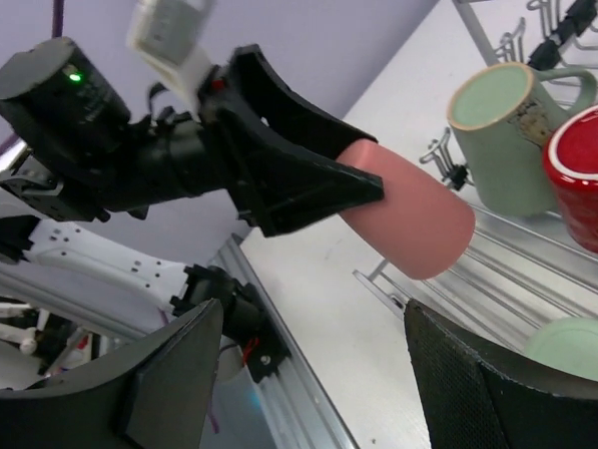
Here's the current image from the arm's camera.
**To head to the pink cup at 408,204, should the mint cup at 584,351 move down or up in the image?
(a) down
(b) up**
b

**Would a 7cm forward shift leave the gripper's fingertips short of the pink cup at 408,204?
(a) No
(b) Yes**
b

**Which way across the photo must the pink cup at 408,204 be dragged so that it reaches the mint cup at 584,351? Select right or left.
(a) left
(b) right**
b

